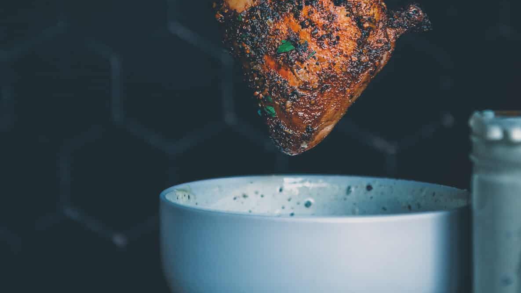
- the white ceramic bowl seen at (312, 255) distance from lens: 0.64m.
